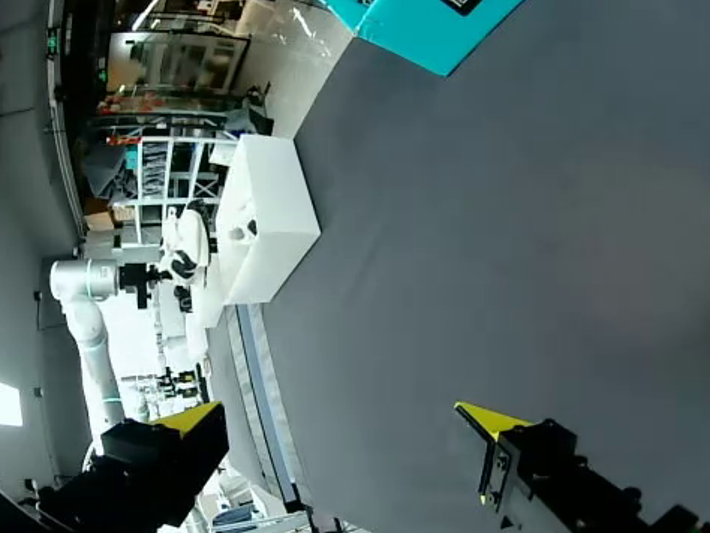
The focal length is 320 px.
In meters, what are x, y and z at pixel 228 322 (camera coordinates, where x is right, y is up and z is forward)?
(-0.643, -0.279, 1.492)

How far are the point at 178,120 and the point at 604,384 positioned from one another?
373.5 cm

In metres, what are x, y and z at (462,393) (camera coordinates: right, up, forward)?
(0.143, -0.164, 0.374)

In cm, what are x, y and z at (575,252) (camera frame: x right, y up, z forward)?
(22.1, 1.9, 25.8)

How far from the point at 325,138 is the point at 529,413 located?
2.041 ft

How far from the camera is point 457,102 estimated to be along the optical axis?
1.200 ft

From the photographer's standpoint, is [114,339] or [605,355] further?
[114,339]

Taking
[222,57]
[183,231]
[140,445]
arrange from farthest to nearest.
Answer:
1. [222,57]
2. [183,231]
3. [140,445]

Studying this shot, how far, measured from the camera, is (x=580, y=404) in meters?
0.241

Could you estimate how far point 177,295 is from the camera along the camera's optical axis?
3.903 m

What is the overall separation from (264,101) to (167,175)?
1485 mm

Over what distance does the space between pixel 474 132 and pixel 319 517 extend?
208.6 cm

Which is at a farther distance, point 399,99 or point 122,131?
point 122,131

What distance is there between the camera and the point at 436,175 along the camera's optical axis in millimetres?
407

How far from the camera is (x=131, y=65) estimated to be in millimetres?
3346

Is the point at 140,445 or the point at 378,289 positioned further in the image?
the point at 378,289

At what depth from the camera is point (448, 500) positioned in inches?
14.54

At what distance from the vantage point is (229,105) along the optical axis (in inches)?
122.53

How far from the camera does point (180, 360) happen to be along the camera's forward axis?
139.73 inches

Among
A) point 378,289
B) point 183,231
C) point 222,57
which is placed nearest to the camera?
point 378,289

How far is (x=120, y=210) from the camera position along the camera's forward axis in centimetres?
365.0

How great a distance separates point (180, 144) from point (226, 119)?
74.0 cm

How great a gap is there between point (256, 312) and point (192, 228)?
0.548 meters
